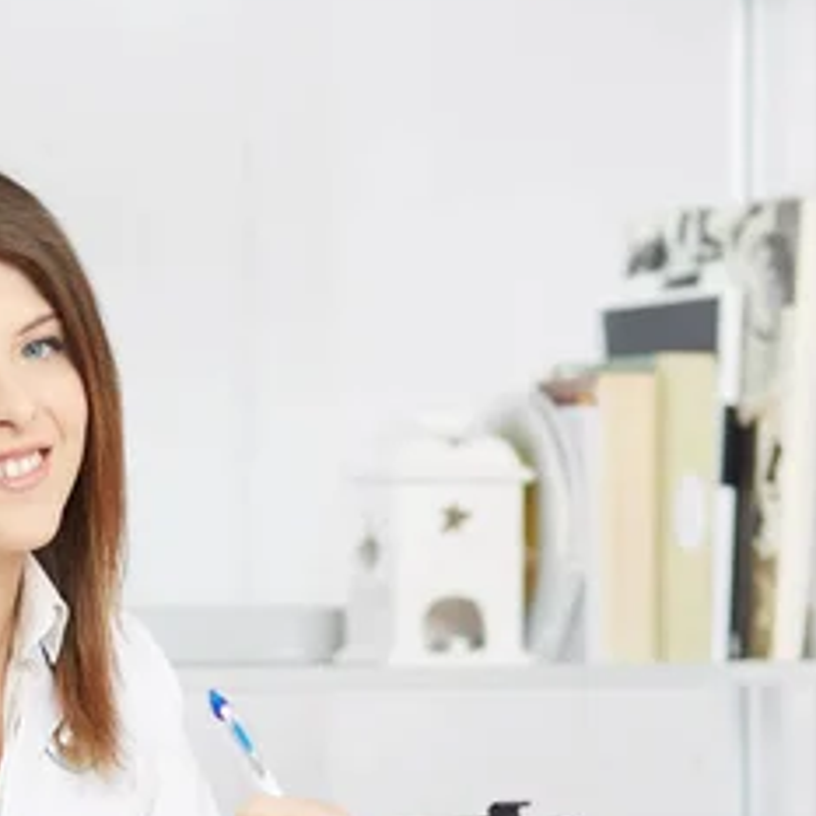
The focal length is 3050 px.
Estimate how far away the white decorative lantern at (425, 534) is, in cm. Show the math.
Edges: (436, 434), (436, 662)
True size ≈ 23.2 cm
Apparent size = 662 − 434 = 228 px
Distance from the camera = focal length × true size ÷ apparent size = 3050 × 23.2 ÷ 228 = 310.4 cm
